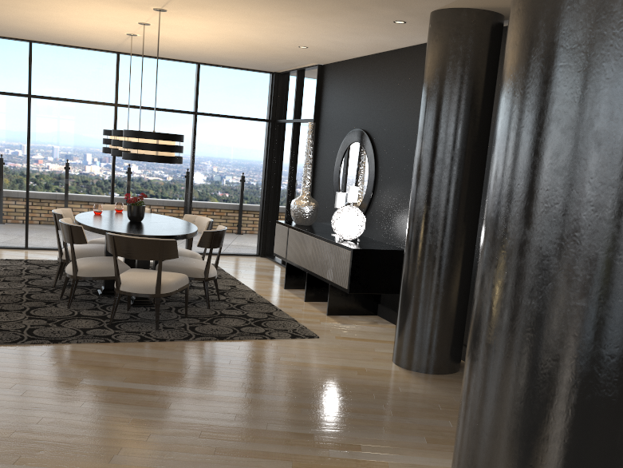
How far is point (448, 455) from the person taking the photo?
12.9 ft

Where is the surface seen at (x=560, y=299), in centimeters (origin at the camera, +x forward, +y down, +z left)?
(135, 13, -48)

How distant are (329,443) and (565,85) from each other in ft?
9.92

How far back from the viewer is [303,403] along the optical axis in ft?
15.0

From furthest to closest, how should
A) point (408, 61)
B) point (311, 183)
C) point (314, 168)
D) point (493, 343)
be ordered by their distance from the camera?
point (314, 168) > point (311, 183) > point (408, 61) > point (493, 343)

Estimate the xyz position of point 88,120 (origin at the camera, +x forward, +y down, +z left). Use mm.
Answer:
(9664, -1539, 3024)

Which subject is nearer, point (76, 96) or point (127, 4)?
point (127, 4)

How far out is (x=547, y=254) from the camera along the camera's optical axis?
1.36 meters

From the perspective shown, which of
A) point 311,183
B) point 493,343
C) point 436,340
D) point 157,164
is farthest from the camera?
point 157,164

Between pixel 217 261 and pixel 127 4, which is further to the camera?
pixel 217 261

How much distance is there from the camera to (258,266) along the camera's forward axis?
32.3ft

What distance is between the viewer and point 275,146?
10517mm

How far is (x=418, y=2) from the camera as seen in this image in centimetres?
513

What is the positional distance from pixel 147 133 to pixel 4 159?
4154 millimetres

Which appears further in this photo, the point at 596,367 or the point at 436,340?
the point at 436,340

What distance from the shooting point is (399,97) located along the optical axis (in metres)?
7.20

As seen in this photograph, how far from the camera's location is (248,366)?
207 inches

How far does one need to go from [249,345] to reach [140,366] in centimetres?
106

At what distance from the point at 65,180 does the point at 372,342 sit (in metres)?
5.44

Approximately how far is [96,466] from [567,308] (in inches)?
109

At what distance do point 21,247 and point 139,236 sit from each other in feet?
13.3

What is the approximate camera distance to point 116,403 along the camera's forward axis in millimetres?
4274

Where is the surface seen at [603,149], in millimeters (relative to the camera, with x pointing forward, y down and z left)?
(1308, -154, -538)
